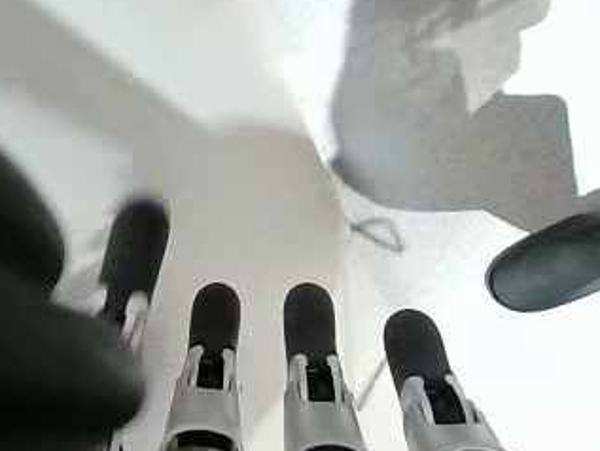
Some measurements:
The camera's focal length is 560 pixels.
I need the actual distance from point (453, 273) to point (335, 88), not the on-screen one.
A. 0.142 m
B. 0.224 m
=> B.
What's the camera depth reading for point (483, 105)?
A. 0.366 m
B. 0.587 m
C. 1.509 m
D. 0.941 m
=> B.
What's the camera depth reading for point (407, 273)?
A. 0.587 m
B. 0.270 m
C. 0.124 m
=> A.
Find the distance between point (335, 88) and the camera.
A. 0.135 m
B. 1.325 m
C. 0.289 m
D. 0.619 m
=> D.
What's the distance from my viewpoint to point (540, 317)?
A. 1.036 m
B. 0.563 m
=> B.
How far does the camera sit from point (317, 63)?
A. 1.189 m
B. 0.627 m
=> B.
